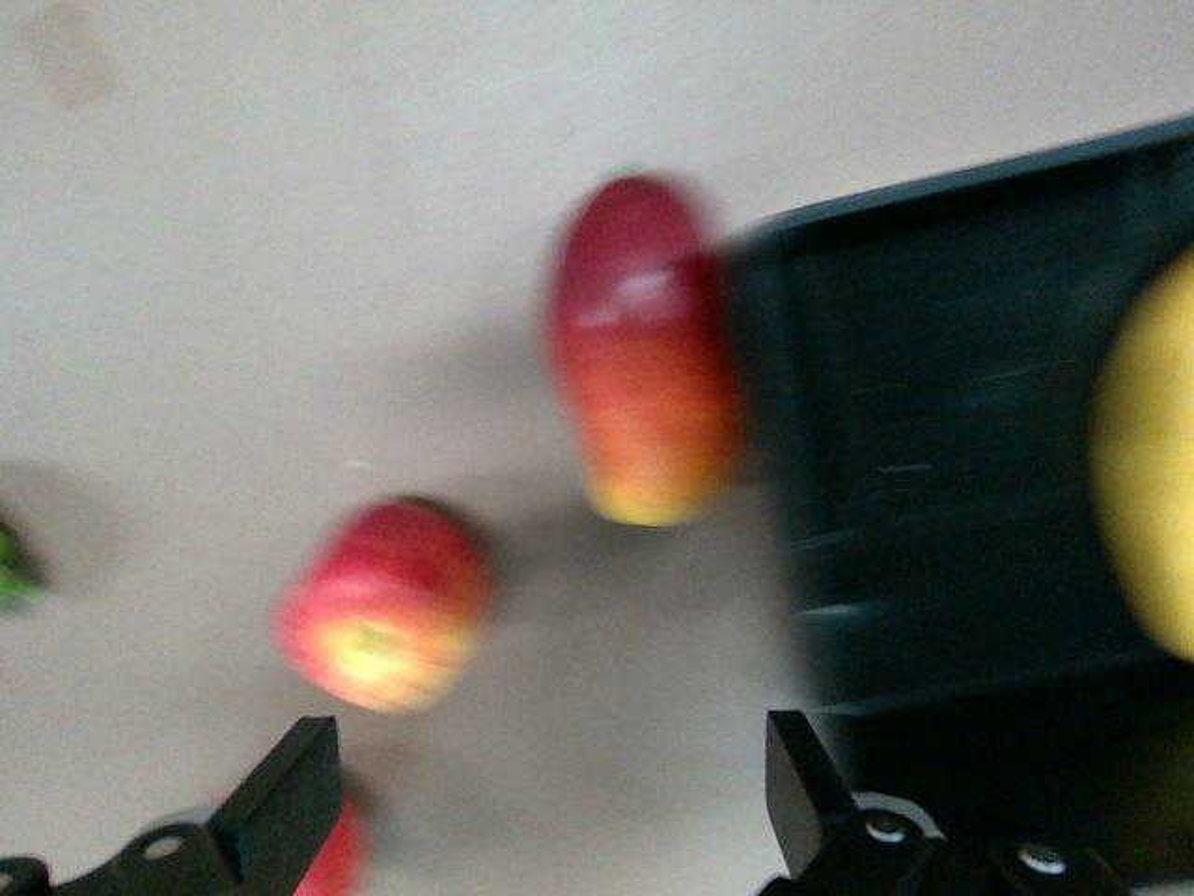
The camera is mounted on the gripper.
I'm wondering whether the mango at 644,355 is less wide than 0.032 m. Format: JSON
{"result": false}
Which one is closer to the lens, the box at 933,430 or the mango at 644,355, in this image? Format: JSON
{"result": "mango"}
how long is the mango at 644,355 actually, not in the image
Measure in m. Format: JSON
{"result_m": 0.112}
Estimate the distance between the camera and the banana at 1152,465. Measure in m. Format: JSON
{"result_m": 0.269}
